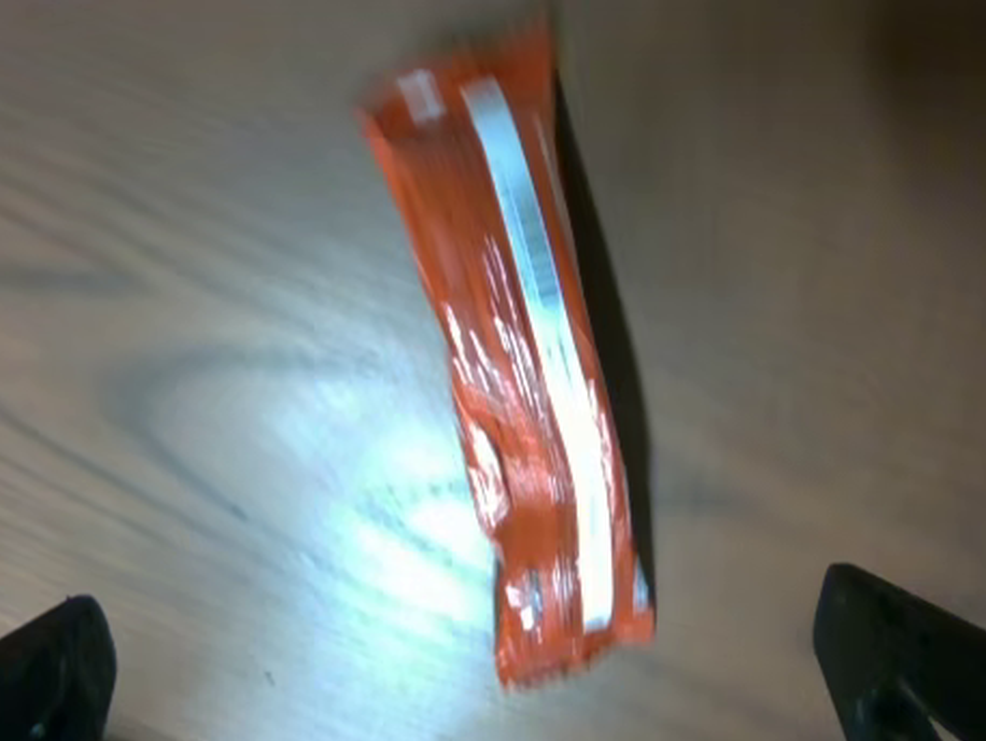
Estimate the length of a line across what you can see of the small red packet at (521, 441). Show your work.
Physical size ≈ 18.2 cm
Edges: (452, 52), (563, 673)
Apparent size = √((563 − 452)² + (673 − 52)²) = 631 px
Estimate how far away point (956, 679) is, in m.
0.066
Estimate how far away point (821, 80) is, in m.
0.164
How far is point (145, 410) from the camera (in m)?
0.234
